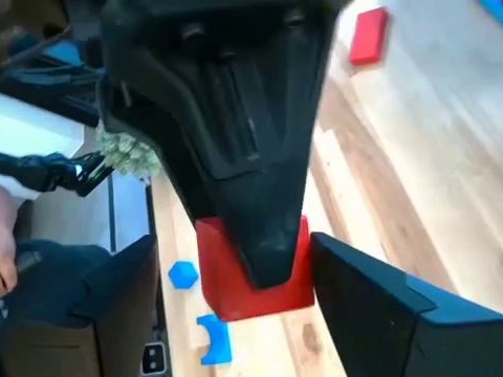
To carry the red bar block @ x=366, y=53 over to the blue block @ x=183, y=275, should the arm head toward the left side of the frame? yes
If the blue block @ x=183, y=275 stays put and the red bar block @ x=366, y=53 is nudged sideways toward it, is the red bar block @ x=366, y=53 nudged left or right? left
